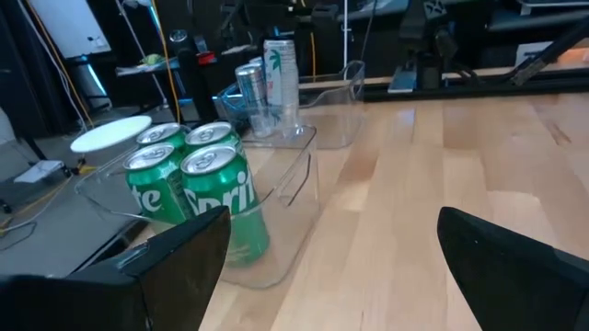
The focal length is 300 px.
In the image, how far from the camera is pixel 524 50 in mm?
863

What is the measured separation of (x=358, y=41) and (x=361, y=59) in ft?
0.190

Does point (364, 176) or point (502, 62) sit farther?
point (502, 62)

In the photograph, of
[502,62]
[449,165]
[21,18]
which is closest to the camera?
[449,165]

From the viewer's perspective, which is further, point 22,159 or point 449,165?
point 22,159

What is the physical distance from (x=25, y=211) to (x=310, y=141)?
3182 mm

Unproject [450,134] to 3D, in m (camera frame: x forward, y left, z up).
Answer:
(0.485, -0.251, 0.057)

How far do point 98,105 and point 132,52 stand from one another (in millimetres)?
1319

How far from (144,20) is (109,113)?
1694mm

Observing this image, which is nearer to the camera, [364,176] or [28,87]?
[364,176]

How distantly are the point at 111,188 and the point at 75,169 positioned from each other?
3569 mm

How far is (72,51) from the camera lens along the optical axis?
12.563ft

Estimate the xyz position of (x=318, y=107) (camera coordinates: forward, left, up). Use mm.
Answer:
(496, -36, 104)

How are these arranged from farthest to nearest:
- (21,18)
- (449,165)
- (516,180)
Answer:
(21,18), (449,165), (516,180)

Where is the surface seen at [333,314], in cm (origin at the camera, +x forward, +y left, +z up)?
(26.4, -3.2, -13.0)

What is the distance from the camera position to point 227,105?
57.2cm

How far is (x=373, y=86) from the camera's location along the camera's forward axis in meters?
0.708

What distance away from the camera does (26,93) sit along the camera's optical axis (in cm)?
375.6

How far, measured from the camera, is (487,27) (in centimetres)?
89.1

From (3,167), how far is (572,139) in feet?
14.038

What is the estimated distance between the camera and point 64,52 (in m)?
3.879

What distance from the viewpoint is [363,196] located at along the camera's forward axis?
395mm

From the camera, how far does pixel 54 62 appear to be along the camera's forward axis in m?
4.114
